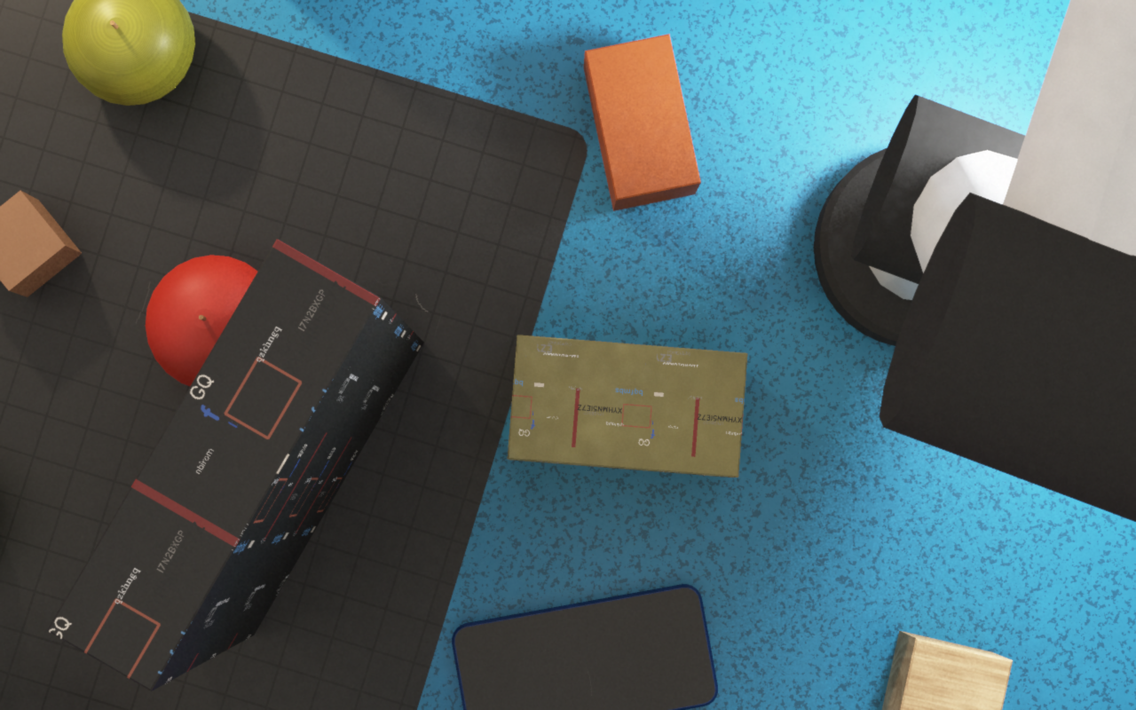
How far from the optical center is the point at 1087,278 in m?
0.676

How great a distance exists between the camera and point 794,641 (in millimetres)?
1165

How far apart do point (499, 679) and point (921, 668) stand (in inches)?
9.39

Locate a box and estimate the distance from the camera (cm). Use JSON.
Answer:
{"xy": [627, 406], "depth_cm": 109.0}

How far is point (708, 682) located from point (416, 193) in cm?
32.9

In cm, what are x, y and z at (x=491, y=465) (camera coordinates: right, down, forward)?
(-4.5, 6.4, 116.9)

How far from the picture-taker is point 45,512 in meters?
1.165

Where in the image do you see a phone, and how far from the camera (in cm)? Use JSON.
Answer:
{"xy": [591, 656], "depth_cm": 115.5}

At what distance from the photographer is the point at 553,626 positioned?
1.156 metres

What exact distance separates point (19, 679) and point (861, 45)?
2.006ft

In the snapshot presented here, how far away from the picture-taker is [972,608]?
1.167 m

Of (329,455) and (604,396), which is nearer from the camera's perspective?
(329,455)

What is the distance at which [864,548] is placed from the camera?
1.169m

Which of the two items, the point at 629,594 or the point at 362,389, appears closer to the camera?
the point at 362,389

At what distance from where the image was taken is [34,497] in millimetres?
1166

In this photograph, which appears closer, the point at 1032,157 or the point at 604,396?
the point at 1032,157

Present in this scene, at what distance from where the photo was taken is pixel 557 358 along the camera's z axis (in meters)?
1.092

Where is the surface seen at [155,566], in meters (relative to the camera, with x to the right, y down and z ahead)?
(-0.177, 0.091, 0.864)

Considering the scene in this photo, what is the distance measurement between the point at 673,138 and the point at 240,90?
0.844 ft
